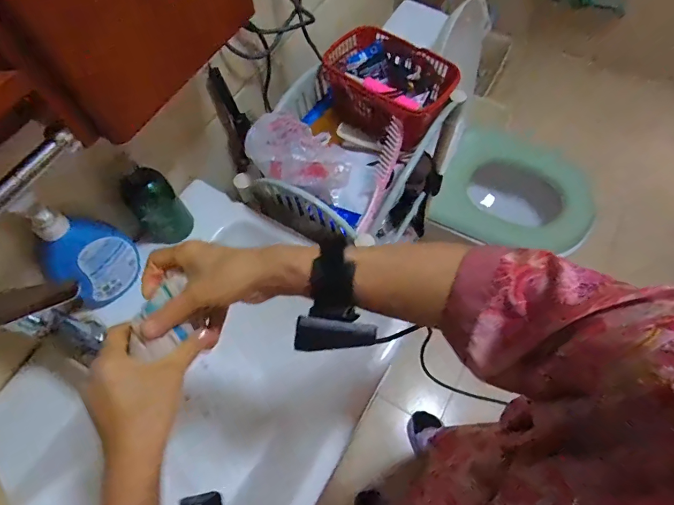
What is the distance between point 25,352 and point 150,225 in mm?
241

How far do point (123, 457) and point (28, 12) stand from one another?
34.4 centimetres

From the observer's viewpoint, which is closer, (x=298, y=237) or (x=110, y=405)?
(x=110, y=405)

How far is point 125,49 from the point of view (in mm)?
383

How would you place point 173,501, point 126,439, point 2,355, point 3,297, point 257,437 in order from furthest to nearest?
point 257,437 > point 173,501 > point 2,355 > point 3,297 > point 126,439

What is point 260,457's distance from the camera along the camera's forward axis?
2.193ft

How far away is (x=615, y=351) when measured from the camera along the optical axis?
23.6 cm

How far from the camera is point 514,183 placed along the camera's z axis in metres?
1.262

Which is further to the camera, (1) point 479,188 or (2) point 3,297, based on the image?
(1) point 479,188

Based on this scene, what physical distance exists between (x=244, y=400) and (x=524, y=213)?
1.031 m

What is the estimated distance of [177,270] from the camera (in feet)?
1.216

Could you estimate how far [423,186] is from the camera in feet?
2.985

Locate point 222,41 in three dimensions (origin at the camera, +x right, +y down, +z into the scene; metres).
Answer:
(-0.130, -0.239, 0.464)

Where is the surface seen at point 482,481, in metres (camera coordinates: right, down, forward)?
(0.140, 0.220, 0.391)

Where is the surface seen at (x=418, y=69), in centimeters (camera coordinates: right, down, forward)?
(14.4, -32.4, 72.1)

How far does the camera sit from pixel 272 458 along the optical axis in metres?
0.672

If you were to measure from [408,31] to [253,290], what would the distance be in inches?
35.96

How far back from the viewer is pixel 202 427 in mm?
663

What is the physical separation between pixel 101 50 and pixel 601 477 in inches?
19.80

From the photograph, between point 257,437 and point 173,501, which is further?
point 257,437

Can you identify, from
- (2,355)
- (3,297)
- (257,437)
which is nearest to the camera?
(3,297)

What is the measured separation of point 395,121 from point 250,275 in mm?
413

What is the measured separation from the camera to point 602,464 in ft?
0.822
